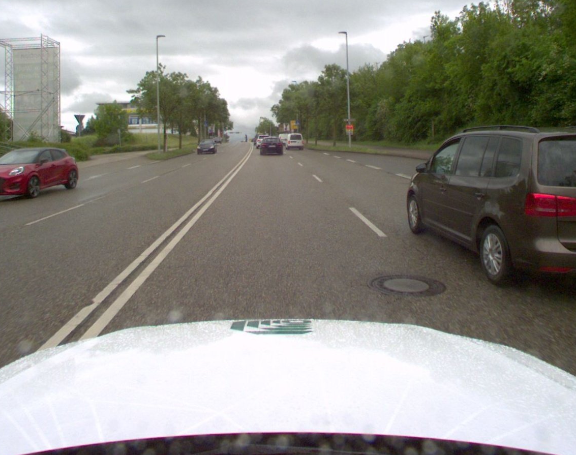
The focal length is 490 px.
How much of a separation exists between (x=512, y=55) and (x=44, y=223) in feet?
67.7

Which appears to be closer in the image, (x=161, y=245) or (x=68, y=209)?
(x=161, y=245)

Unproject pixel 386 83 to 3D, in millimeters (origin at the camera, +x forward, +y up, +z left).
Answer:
(44877, 13316, -9168)

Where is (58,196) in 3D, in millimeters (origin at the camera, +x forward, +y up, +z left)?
(14352, 909, 6799)

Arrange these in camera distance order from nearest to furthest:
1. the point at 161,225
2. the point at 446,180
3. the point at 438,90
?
the point at 446,180 → the point at 161,225 → the point at 438,90

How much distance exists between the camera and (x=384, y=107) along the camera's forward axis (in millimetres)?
52037

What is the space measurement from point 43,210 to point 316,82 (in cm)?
3683

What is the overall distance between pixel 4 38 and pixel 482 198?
41933 millimetres

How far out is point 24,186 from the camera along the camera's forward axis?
14.7 meters

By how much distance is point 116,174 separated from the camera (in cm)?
2259

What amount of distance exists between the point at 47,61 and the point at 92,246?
3920cm

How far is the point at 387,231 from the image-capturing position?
7840 millimetres

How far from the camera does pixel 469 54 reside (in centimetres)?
2754

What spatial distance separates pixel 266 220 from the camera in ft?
29.1

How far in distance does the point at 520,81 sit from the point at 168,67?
109ft

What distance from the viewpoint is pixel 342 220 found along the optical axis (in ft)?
28.9

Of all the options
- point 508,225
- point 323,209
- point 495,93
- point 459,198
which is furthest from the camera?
point 495,93

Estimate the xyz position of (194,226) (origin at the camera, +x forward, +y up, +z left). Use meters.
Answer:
(8.47, 0.04, 1.60)

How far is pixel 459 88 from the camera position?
35.2 m

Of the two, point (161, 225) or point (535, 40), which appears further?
point (535, 40)

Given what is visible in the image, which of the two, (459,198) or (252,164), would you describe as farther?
(252,164)

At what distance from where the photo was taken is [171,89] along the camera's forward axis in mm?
45277

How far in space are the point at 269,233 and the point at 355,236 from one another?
1.30 meters
